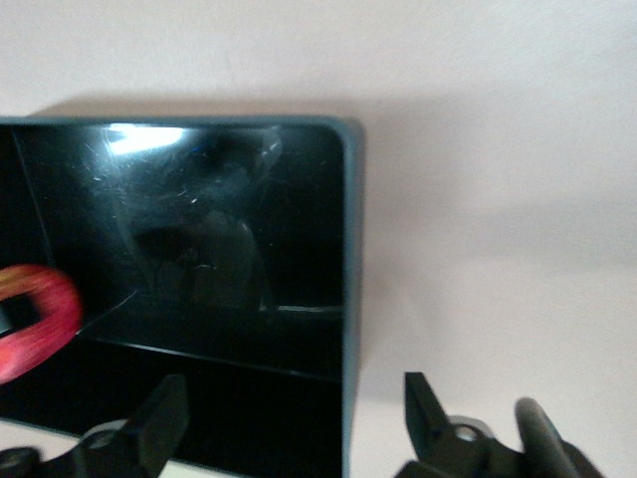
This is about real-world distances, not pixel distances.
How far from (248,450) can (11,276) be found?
0.754ft

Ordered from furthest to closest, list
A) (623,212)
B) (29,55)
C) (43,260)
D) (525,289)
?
(43,260) > (29,55) > (525,289) > (623,212)

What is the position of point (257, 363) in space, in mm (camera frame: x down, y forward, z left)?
(109, 339, 56)

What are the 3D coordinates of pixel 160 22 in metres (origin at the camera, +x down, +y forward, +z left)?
(-0.151, 0.264, 0.111)

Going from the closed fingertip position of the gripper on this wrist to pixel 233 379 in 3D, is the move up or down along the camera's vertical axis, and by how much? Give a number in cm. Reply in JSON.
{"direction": "down", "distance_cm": 6.0}

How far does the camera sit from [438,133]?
0.823 feet

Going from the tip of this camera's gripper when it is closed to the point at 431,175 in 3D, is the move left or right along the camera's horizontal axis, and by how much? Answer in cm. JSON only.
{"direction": "right", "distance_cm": 8.6}

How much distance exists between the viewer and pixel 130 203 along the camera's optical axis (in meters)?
0.314

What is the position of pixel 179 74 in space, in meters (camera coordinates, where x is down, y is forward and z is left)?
(-0.120, 0.276, 0.102)

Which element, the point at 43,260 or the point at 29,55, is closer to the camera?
the point at 29,55

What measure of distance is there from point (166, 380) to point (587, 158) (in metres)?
0.260

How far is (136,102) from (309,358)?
0.244 metres

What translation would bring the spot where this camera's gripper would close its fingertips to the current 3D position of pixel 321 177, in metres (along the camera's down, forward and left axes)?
(-0.103, 0.102, -0.011)

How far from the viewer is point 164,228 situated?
1.032ft

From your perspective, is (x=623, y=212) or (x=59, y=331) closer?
(x=623, y=212)

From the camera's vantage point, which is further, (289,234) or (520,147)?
(289,234)

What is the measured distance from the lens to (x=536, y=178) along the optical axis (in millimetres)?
245

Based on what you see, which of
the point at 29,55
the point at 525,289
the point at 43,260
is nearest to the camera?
the point at 525,289

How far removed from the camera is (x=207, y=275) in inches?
12.64

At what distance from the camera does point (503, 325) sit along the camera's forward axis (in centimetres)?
28.6

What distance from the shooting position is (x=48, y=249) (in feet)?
1.148

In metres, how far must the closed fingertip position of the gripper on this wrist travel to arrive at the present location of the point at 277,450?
0.143

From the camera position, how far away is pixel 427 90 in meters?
0.243

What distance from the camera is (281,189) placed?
27.7cm

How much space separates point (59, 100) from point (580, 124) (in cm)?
37.6

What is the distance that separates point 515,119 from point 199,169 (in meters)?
0.217

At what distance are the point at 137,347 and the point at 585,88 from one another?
1.329ft
